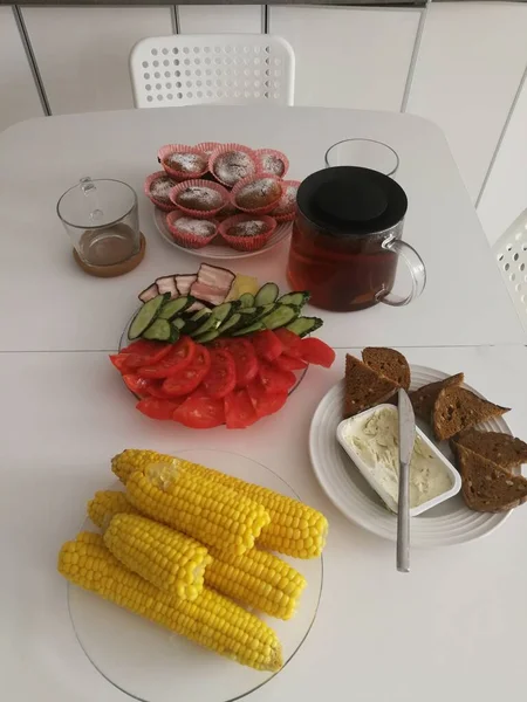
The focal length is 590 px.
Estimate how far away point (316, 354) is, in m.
0.981
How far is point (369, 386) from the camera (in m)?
0.913
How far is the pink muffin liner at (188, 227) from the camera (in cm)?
117.2
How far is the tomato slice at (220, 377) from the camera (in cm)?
92.6
